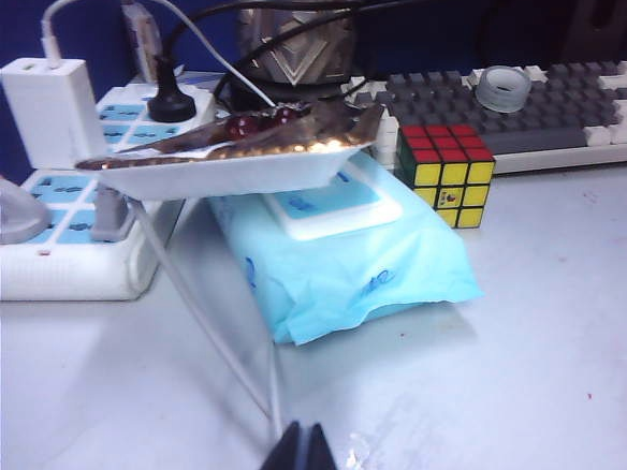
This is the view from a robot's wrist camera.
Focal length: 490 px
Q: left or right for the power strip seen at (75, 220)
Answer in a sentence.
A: To bring the tool in line with the power strip seen at (75, 220), nudge it left.
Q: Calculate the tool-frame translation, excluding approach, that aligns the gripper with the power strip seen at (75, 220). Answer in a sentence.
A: The in-plane displacement from the gripper axis to the power strip seen at (75, 220) amounts to 0.161 meters left and 0.059 meters down.
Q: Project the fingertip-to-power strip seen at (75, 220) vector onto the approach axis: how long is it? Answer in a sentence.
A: Projected onto the approach axis, the distance from the fingertips to the power strip seen at (75, 220) comes to 0.197 meters.
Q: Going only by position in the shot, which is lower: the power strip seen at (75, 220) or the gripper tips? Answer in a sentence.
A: In the shot, the gripper tips appear lower than the power strip seen at (75, 220).
